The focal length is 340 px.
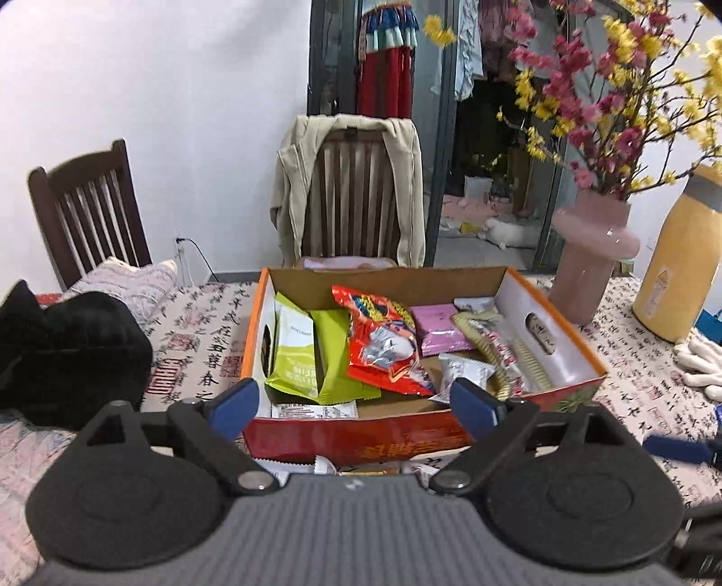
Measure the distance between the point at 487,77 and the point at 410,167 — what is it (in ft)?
7.67

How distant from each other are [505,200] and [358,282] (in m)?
3.56

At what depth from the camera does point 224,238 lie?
1676 millimetres

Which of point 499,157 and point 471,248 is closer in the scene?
point 471,248

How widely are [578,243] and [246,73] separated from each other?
159.7 cm

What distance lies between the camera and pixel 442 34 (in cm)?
31.3

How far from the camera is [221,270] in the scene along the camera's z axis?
1.76 meters

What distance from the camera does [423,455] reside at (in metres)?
0.26

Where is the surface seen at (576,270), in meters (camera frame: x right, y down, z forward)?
(0.323, -0.042, 0.416)

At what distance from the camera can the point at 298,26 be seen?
1247mm

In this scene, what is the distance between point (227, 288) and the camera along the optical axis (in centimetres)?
47.7

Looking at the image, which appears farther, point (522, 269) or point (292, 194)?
point (522, 269)

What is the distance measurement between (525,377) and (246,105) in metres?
1.64

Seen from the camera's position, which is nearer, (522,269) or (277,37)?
(277,37)

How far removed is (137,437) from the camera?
68 millimetres

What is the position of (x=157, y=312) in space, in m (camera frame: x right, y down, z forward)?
(-0.278, 0.019, 0.414)

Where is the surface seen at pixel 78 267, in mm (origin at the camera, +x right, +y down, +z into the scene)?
(-659, -75, 598)

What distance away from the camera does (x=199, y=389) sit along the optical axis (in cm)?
30.9

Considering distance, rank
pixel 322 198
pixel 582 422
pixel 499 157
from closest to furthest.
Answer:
pixel 582 422 < pixel 322 198 < pixel 499 157

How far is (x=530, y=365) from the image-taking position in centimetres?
34.6

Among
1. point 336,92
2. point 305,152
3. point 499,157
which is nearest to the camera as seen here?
point 305,152

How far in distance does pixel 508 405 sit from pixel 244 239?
1.77 meters

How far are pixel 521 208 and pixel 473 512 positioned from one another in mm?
3827
